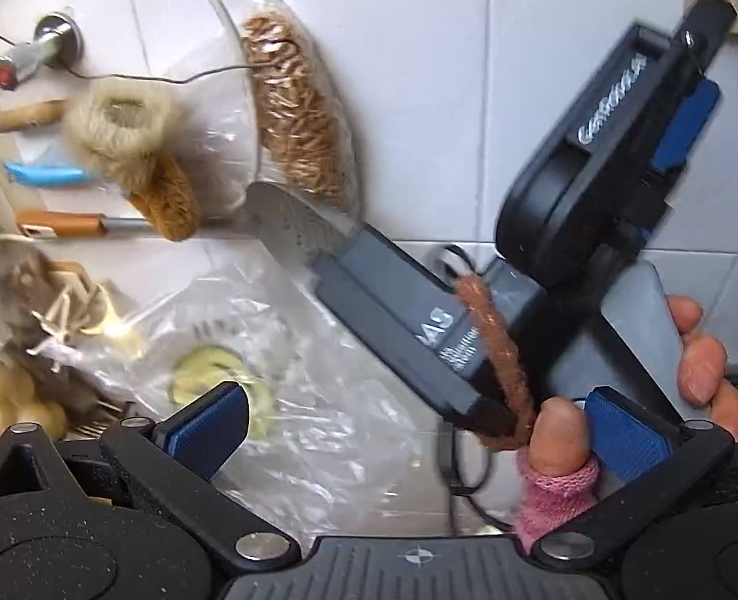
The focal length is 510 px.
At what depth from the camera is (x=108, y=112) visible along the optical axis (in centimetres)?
30.8

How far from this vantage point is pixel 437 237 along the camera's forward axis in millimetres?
426

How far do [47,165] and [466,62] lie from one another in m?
0.372

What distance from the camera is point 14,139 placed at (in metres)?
0.384

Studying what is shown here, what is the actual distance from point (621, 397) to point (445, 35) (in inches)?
10.70

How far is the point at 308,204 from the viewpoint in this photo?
0.342 m

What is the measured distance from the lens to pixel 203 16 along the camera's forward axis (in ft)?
0.978

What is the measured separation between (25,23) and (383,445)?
49.1cm

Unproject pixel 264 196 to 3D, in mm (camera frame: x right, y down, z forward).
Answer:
(-79, -76, 382)

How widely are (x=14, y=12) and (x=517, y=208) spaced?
16.78 inches

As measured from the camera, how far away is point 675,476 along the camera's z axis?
0.219ft

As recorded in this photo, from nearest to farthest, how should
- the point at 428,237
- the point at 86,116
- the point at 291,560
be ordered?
the point at 291,560 → the point at 86,116 → the point at 428,237

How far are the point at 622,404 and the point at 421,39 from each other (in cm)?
27.9

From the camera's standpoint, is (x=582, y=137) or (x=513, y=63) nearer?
(x=582, y=137)

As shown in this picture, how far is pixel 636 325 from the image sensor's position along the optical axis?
16.4cm

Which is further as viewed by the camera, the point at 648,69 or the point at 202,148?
the point at 202,148

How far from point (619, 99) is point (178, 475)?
13.7 centimetres

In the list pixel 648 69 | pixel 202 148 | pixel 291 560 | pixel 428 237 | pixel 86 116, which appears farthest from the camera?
pixel 428 237

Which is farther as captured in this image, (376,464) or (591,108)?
(376,464)

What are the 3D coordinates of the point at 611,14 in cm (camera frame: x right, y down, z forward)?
(14.9, -17.9, 26.5)

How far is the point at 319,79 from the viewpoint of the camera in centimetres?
31.2

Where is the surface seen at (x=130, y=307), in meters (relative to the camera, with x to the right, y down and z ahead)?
(-0.262, 0.011, 0.528)

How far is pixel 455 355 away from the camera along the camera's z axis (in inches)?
5.83
